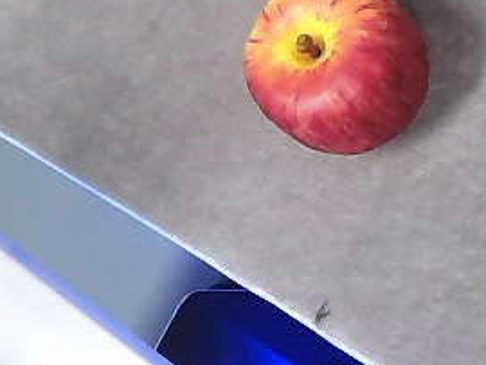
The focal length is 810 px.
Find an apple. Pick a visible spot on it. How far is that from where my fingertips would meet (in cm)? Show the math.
Where the fingertips would meet: pixel (227, 229), depth ≈ 13.4 cm
Apple: pixel (337, 62), depth ≈ 30.1 cm
Ahead = object depth - fingertip depth = 30.1 - 13.4 = 16.7 cm
Right of the fingertips ≈ 4.1 cm
Down from the fingertips ≈ -3.0 cm
Distance = √(ahead² + right² + down²) = √(16.7² + 4.1² + (-3.0)²) = 17.5 cm
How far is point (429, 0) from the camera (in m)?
0.361
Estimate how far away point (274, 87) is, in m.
0.314
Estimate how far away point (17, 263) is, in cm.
41.4
